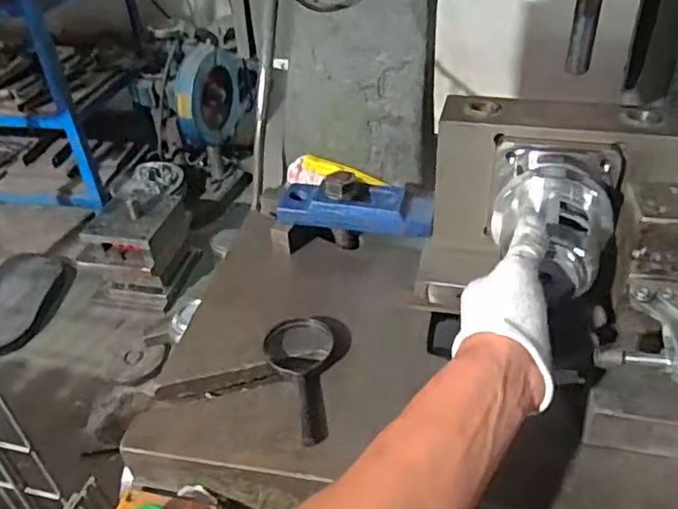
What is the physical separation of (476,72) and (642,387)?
5.216ft

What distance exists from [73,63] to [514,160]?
172.1 centimetres

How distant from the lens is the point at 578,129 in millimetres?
497

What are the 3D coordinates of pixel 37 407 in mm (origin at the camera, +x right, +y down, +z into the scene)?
(-704, 358, 1427)

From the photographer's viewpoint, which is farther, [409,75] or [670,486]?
[409,75]

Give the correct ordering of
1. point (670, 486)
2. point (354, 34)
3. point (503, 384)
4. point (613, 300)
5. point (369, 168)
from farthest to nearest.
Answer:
point (369, 168)
point (354, 34)
point (613, 300)
point (670, 486)
point (503, 384)

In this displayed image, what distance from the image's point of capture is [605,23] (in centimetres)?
166.7

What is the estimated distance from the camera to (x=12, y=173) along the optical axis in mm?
1934

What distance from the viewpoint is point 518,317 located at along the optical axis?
35.6 cm

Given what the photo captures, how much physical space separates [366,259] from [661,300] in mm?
301

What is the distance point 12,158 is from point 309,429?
1841mm

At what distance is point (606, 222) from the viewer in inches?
18.33

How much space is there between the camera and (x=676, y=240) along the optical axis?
408 millimetres

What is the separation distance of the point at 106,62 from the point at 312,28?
1.496 meters

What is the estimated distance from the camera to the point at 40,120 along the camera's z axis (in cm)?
173.0

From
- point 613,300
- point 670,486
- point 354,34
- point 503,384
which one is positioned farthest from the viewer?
point 354,34

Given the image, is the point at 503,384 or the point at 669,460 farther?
the point at 669,460

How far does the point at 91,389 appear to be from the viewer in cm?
147.5

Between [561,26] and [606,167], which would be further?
[561,26]

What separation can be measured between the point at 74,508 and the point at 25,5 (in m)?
1.218

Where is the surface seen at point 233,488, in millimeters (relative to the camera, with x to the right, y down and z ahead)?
(-81, 181, 468)

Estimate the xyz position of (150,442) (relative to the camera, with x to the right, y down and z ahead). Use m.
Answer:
(-0.146, 0.145, 0.470)

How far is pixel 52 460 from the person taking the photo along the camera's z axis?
1.427 metres
